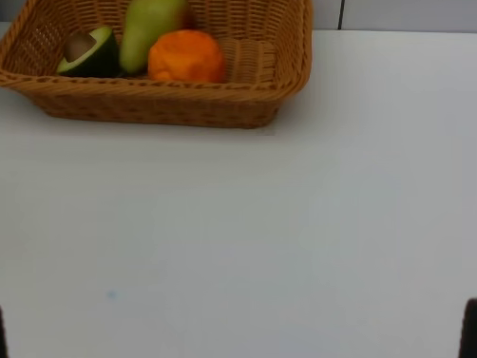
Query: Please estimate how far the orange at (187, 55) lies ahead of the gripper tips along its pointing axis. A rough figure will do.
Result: 44 centimetres.
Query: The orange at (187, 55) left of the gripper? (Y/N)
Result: Y.
